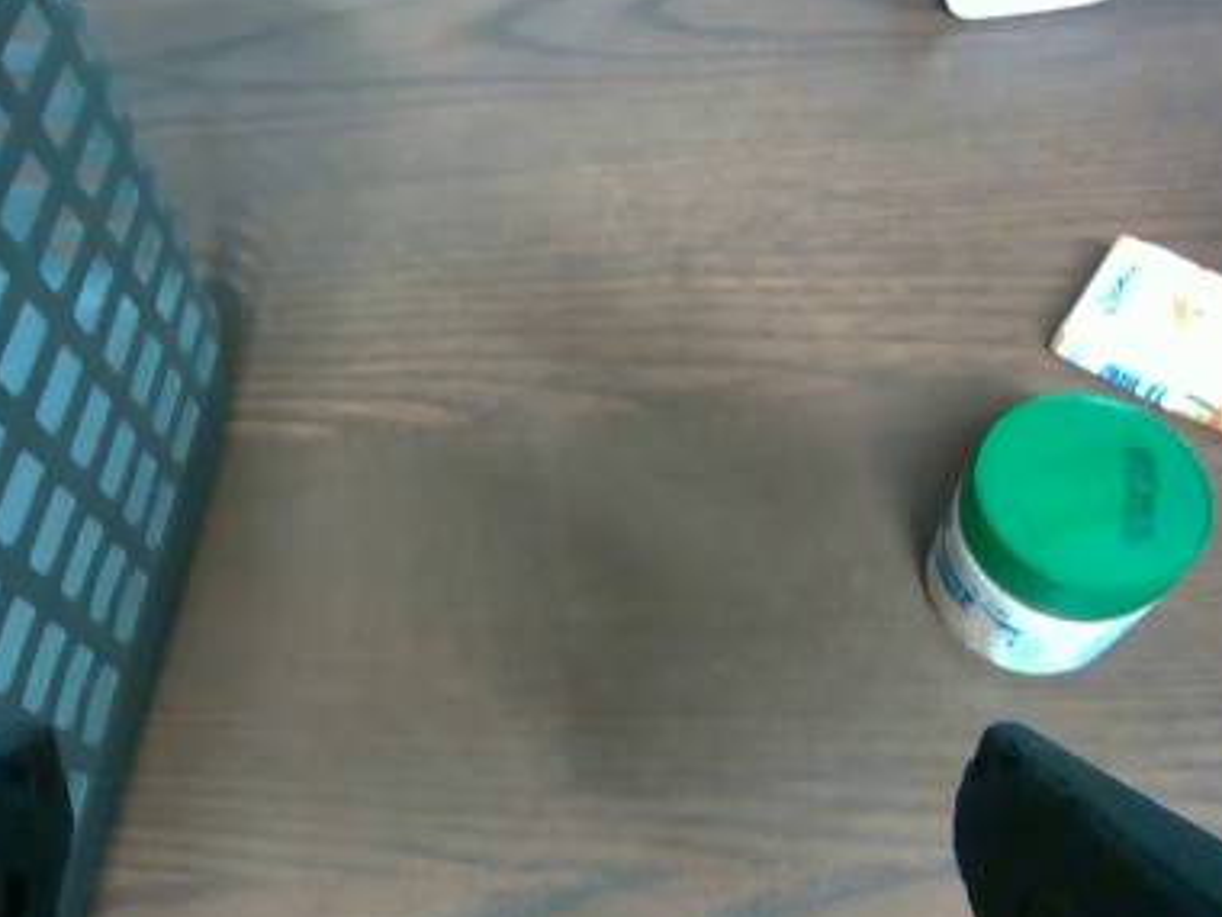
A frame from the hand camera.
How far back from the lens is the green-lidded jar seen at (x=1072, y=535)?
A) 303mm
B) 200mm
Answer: A) 303mm
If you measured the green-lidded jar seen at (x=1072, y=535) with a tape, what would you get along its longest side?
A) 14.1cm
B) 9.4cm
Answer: B) 9.4cm
